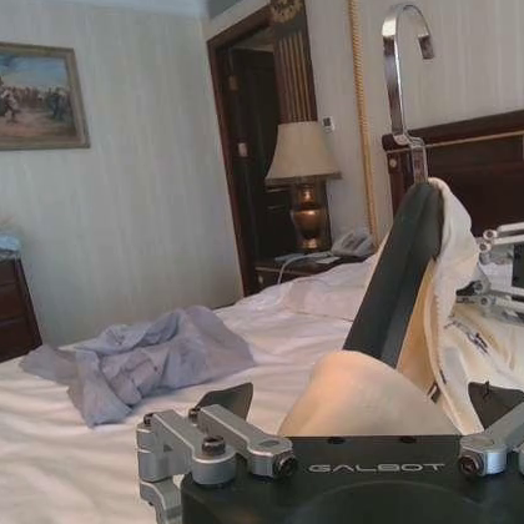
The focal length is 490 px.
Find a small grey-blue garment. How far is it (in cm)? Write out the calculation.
Location: (187, 348)
Edge pixels: (68, 387), (242, 337)
Span in pixels = √((242 − 68)² + (387 − 337)²) = 181 px
True span ≈ 42.3 cm
Distance from the camera = focal length × true span ÷ span in pixels = 490 × 42.3 ÷ 181 = 114.5 cm
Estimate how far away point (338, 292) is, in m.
1.601
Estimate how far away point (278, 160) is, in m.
2.707
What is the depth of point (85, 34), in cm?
313.3
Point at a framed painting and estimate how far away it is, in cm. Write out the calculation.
Location: (4, 96)
Edge pixels: (11, 44), (11, 149)
Span in pixels = 149 − 44 = 105 px
True span ≈ 60.9 cm
Distance from the camera = focal length × true span ÷ span in pixels = 490 × 60.9 ÷ 105 = 284.2 cm
